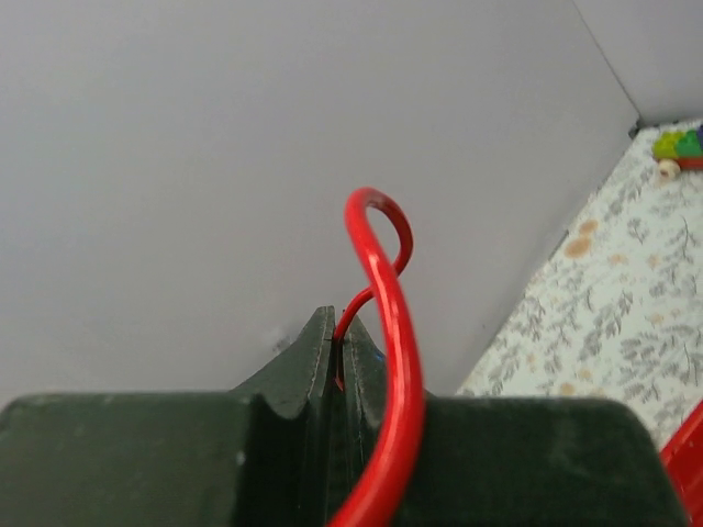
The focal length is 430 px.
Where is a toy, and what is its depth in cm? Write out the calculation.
Location: (677, 150)
Edge pixels: (676, 132), (682, 169)
Span in pixels = √((682 - 676)² + (169 - 132)²) = 37 px
Real span ≈ 5.0 cm
Depth = focal length · real span / span in pixels = 430 · 5.0 / 37 = 58.1 cm
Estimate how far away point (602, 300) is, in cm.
54.3
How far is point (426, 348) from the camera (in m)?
0.611
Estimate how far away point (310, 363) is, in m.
0.093
